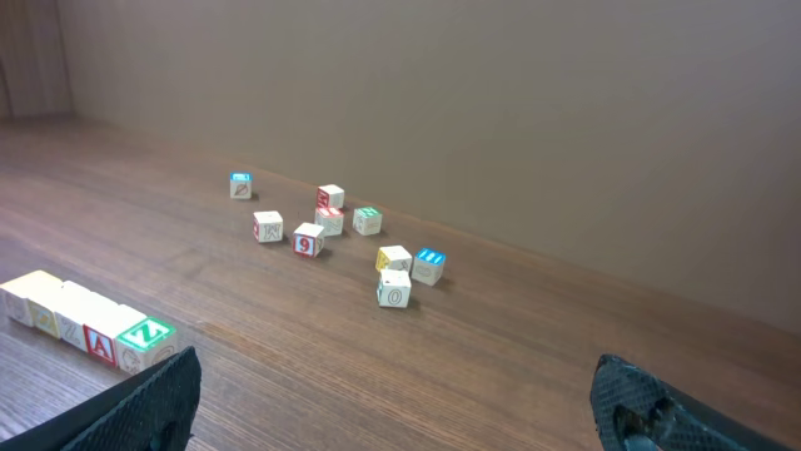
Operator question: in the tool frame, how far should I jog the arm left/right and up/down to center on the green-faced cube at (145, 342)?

It's 185 mm to the left and 130 mm down.

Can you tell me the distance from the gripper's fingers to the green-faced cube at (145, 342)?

277 mm from the fingertips.

